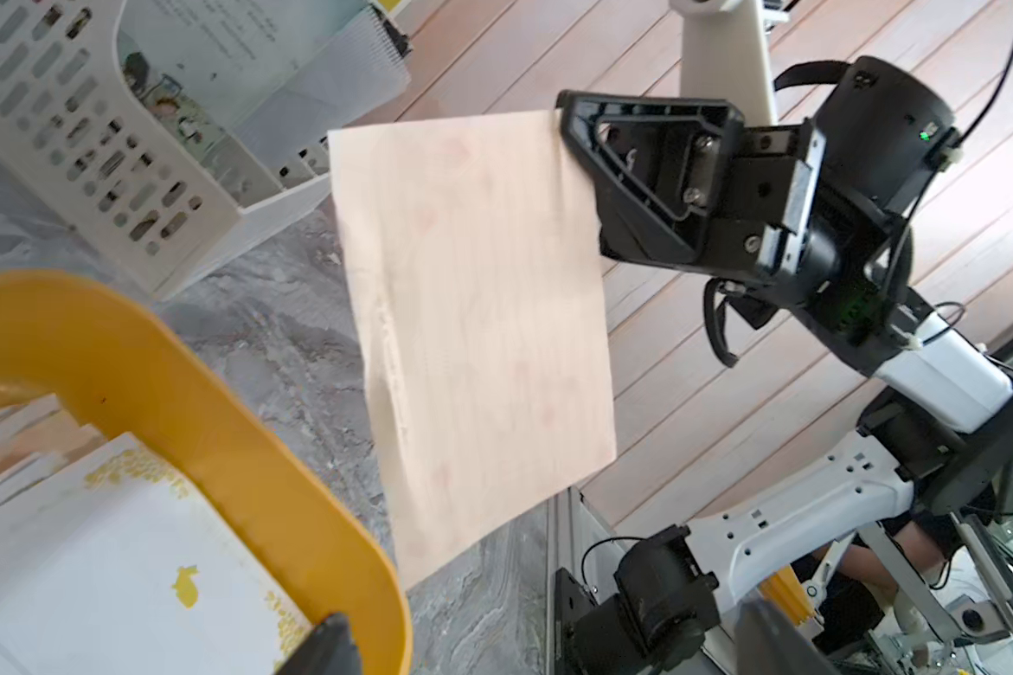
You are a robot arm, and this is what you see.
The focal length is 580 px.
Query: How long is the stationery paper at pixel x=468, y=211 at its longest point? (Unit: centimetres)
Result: Around 13.5 cm
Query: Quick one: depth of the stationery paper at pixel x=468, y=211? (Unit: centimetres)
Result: Around 19.2 cm
